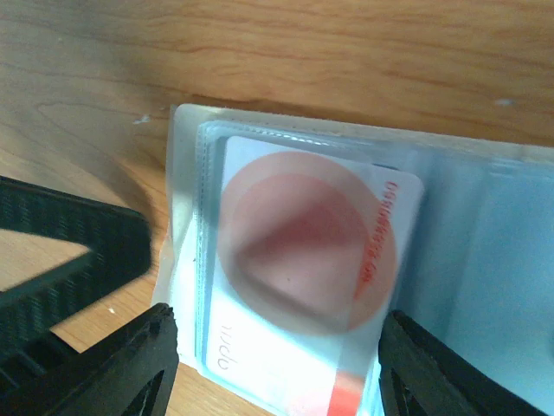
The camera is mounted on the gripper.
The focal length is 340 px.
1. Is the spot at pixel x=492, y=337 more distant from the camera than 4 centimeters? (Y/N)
Y
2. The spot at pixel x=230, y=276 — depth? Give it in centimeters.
11.1
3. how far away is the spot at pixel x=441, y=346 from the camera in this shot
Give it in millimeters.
71
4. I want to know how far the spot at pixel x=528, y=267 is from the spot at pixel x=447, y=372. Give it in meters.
0.036
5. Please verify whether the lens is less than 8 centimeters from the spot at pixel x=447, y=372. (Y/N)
Y
